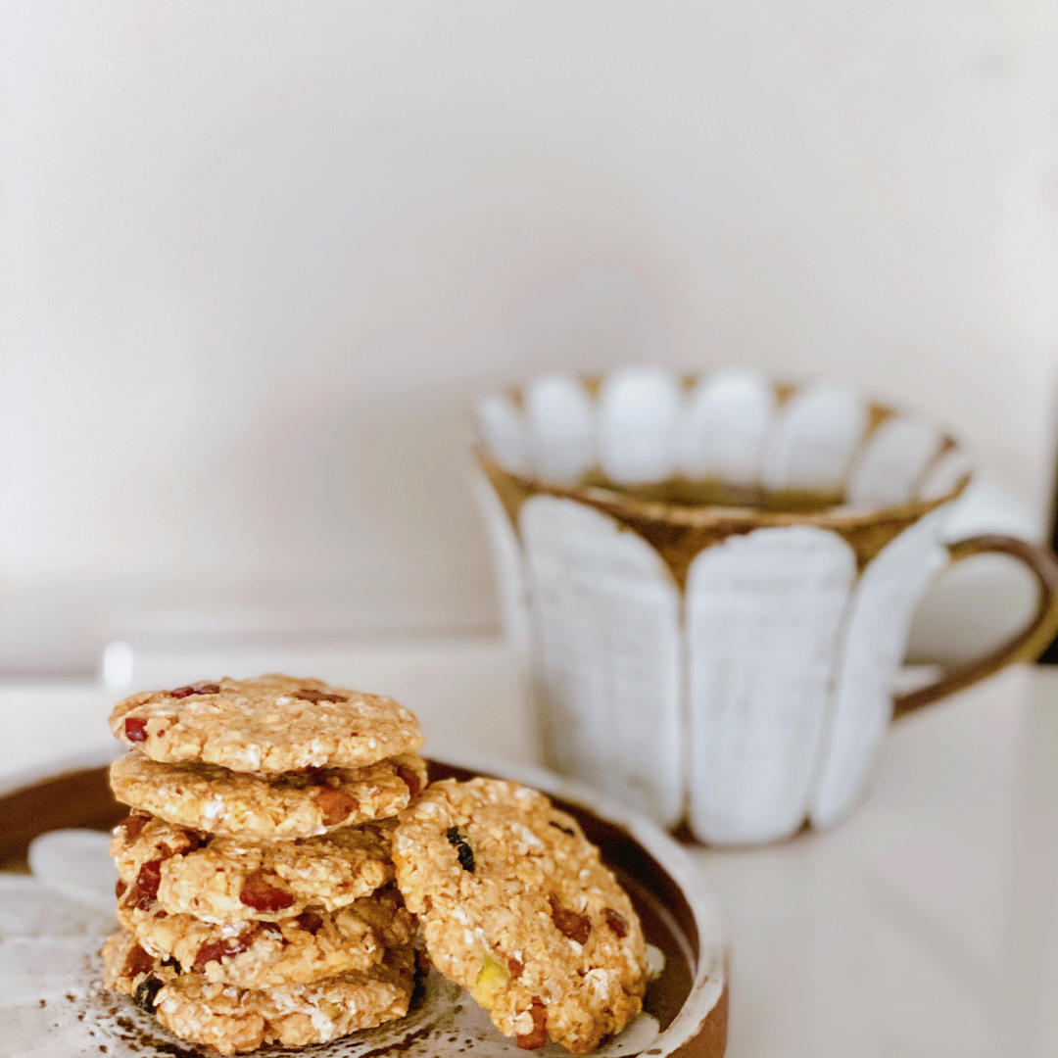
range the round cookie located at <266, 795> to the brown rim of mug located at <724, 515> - 0.12 metres
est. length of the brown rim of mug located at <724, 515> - 0.10 metres
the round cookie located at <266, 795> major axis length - 0.05 metres
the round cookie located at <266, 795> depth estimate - 0.29 metres
